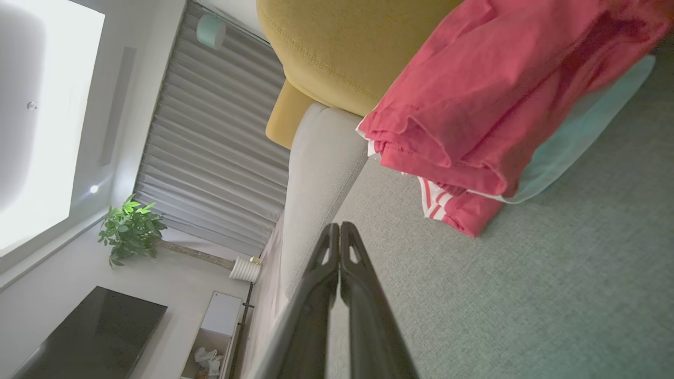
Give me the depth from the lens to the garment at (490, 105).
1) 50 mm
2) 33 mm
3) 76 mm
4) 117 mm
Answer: 4
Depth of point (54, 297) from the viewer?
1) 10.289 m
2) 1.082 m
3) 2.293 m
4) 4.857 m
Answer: 3
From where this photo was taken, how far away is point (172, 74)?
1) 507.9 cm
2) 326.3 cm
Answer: 2
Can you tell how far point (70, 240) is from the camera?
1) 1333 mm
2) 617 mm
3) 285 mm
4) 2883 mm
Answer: 4
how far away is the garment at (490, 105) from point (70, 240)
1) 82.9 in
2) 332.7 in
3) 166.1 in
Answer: 3
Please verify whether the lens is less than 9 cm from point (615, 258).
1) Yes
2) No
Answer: 2
